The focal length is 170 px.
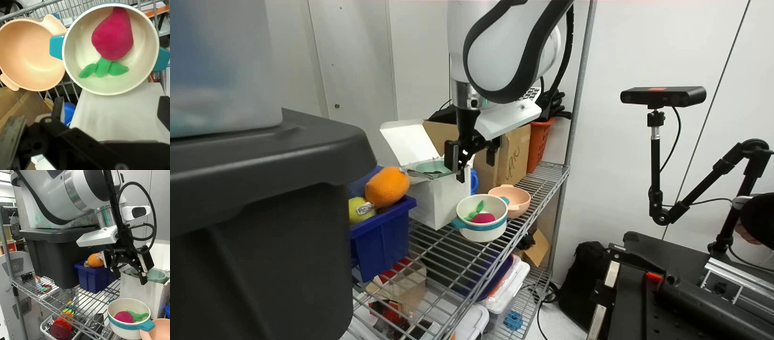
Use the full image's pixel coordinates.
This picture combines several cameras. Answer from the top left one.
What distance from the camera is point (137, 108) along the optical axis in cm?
25.3

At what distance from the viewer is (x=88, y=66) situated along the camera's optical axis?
26.5cm

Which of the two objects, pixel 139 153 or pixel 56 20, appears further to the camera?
pixel 56 20

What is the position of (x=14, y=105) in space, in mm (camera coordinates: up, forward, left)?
(-36, 303, 125)

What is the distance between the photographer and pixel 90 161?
73 millimetres

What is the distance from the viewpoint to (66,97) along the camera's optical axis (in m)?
0.37

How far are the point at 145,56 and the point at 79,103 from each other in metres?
0.13

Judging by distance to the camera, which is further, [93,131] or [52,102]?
[52,102]

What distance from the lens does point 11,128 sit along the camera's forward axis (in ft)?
0.33

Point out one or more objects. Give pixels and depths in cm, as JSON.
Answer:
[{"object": "peach bowl", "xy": [29, 54], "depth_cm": 31.5}, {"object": "soft magenta toy", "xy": [112, 35], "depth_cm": 23.2}]

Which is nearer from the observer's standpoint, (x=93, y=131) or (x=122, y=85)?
(x=93, y=131)

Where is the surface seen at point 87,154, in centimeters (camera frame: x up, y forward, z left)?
(-3.0, 7.6, -0.1)

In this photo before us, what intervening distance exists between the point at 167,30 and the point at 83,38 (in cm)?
43.6

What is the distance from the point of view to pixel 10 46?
29.1cm

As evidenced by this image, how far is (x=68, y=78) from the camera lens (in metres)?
0.35

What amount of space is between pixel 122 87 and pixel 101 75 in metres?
0.04

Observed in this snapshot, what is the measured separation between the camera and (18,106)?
30.9 centimetres

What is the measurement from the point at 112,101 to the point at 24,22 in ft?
0.59
